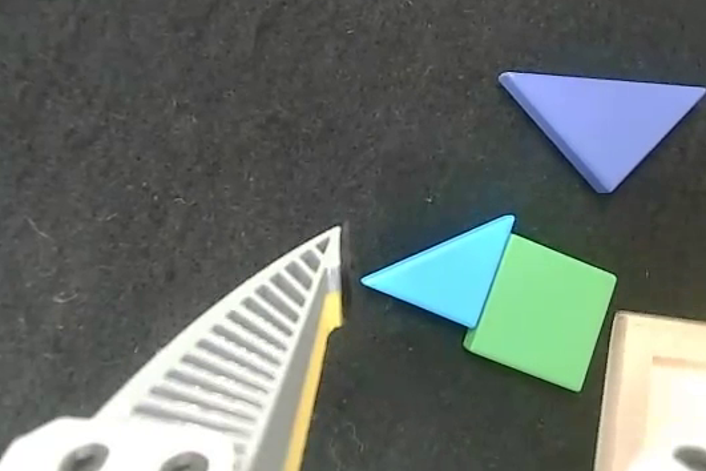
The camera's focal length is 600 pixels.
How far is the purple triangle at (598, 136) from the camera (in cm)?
17.7
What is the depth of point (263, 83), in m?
0.171
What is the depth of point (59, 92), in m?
0.162
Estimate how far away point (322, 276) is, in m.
0.110
